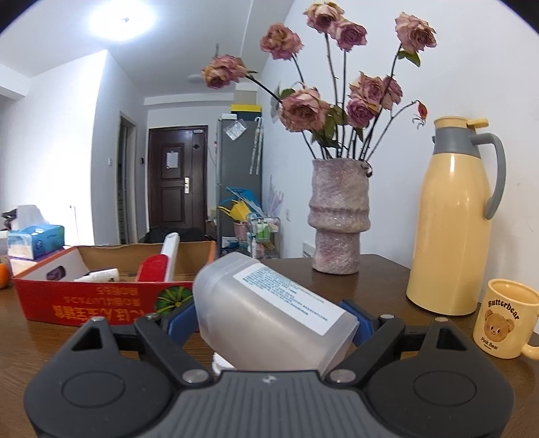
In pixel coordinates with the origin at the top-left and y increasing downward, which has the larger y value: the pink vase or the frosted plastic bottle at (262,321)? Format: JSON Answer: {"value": "the frosted plastic bottle"}
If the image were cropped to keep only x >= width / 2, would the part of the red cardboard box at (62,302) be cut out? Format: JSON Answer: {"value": "yes"}
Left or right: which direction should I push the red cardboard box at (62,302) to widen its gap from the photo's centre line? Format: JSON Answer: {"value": "left"}
